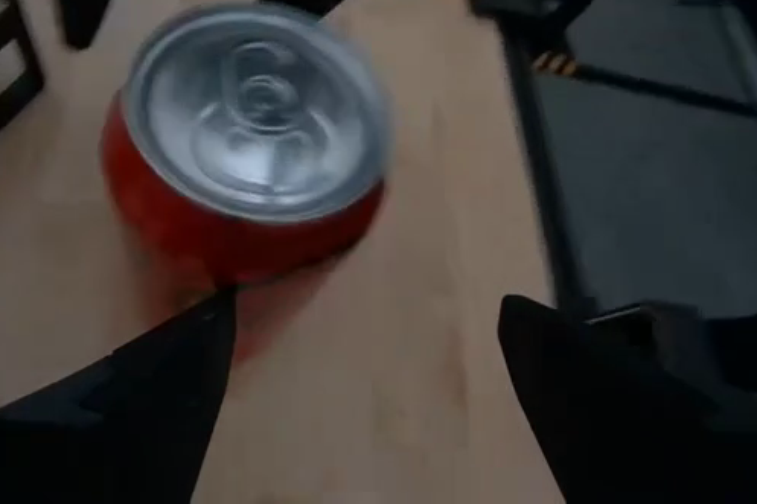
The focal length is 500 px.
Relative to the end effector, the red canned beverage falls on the left.
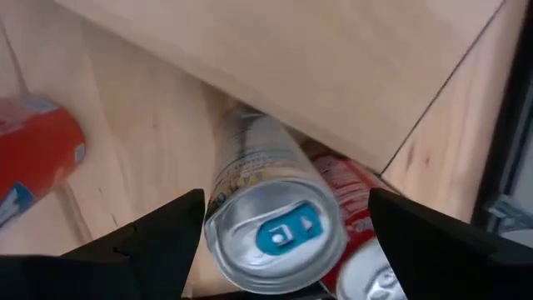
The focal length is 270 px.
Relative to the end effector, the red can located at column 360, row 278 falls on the right.
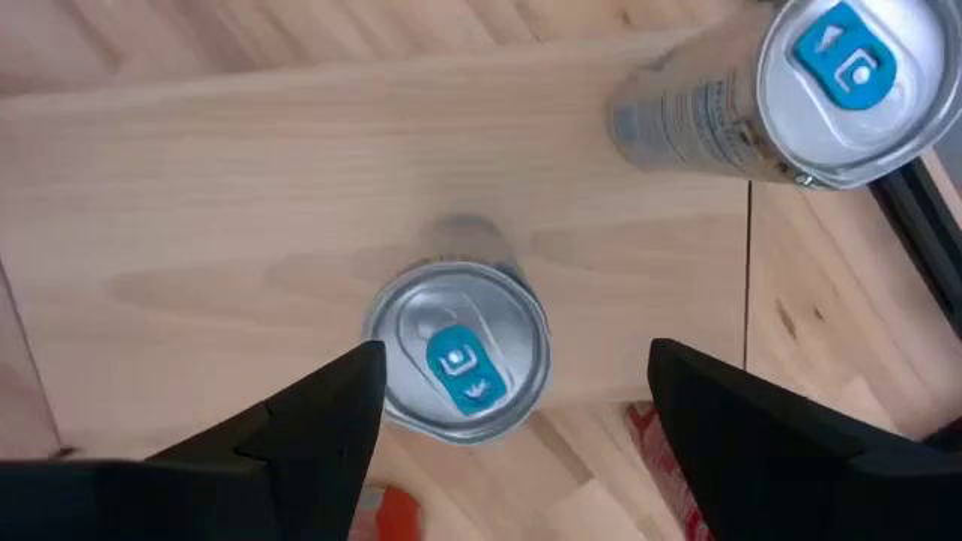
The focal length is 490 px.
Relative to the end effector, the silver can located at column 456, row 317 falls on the left.
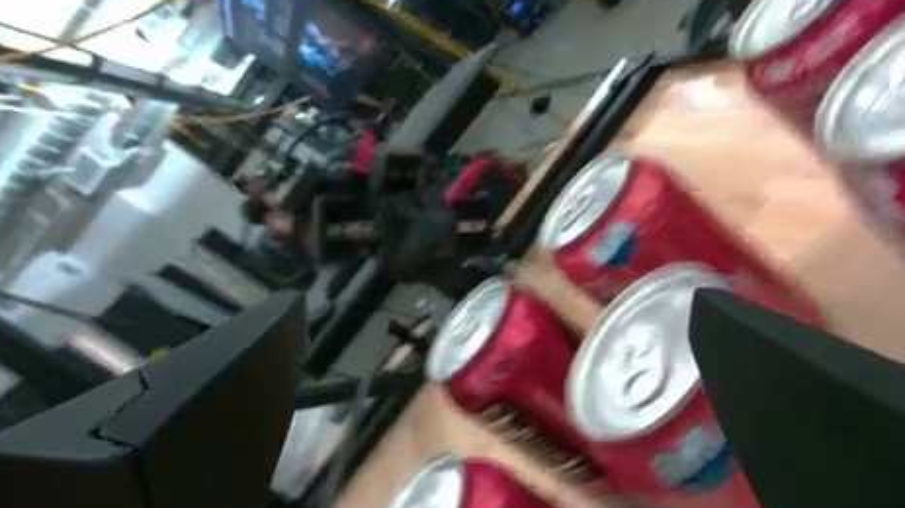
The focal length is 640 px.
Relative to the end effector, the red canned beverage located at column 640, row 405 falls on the right.
